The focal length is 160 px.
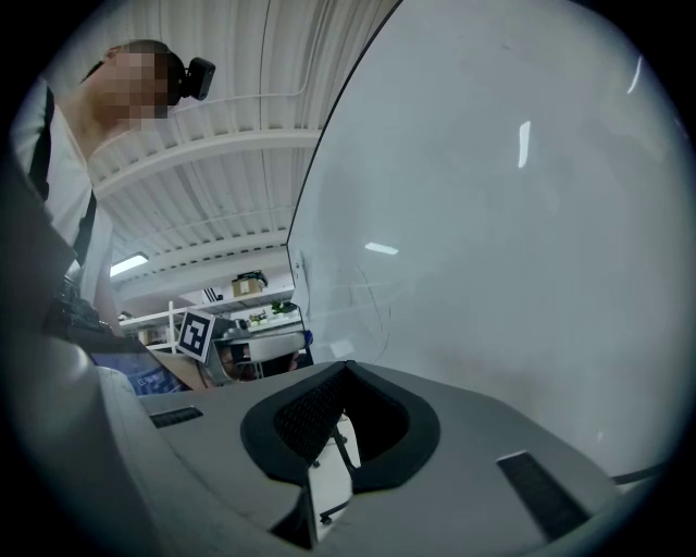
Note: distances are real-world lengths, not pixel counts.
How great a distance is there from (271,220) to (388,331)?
281.8 centimetres

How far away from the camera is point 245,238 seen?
2.672m

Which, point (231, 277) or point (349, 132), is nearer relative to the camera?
point (349, 132)

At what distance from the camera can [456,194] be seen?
0.177 m

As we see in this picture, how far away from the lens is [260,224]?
2.546 metres

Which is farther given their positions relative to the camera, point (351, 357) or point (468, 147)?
point (351, 357)

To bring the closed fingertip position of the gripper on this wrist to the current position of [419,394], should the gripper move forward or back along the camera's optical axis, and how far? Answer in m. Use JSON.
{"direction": "back", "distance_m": 0.041}

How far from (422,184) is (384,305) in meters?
0.227

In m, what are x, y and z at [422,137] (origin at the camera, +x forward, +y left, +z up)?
(0.195, -0.118, 0.217)

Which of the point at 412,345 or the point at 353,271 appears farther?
the point at 353,271

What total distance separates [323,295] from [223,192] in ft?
7.339

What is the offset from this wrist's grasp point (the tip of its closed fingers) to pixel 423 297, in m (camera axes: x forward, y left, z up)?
(0.137, -0.128, 0.022)

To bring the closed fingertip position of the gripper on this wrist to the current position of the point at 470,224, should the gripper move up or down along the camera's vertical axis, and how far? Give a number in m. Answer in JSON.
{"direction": "up", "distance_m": 0.119}

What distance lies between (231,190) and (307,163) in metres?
1.064

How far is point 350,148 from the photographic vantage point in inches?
13.61

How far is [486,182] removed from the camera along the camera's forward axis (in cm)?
14.2

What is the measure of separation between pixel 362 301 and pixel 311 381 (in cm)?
30.7

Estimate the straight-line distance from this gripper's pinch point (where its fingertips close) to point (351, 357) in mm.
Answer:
399

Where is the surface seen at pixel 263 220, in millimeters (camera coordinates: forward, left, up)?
(2479, 1372, 954)

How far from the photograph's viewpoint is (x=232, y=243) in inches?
101.93

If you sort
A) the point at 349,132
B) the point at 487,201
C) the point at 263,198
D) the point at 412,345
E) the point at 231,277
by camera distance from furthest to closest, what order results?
the point at 231,277 > the point at 263,198 > the point at 349,132 > the point at 412,345 > the point at 487,201

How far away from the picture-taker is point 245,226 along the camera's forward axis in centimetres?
245.1

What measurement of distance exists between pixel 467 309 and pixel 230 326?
1.144 ft

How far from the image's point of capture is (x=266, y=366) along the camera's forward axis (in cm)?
21.0

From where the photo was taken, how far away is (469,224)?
0.562 ft

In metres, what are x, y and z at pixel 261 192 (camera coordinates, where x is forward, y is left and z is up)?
(1.963, 1.167, 1.179)

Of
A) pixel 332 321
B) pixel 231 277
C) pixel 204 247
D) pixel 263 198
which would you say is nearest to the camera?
pixel 332 321
